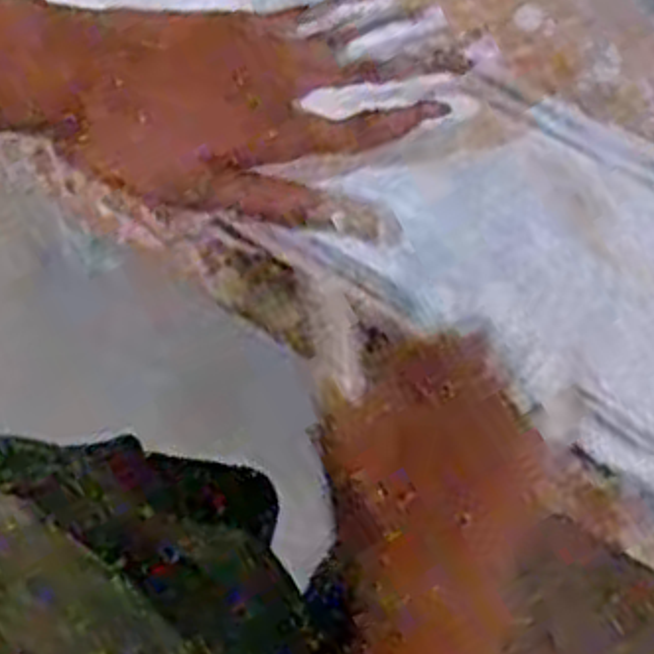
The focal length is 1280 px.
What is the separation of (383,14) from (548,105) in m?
0.083

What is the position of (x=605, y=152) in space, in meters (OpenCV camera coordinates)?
(0.120, -0.075, 0.542)

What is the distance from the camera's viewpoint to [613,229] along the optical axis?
538 millimetres

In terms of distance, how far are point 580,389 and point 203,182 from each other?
177 mm

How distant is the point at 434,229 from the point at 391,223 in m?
0.019

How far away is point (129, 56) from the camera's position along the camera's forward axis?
0.499 m

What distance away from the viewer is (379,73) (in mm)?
510

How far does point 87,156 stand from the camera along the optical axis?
1.655 feet

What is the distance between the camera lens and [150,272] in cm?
121.3

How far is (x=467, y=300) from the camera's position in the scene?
1.756 feet

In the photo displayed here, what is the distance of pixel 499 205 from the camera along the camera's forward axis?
538mm

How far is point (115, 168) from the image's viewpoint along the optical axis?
510mm

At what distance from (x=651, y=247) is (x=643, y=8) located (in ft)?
0.421

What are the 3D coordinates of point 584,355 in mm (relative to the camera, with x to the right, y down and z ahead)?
(107, 12, 531)

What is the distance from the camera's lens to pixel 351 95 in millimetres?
509

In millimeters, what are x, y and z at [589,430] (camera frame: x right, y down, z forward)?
(109, 43, 528)
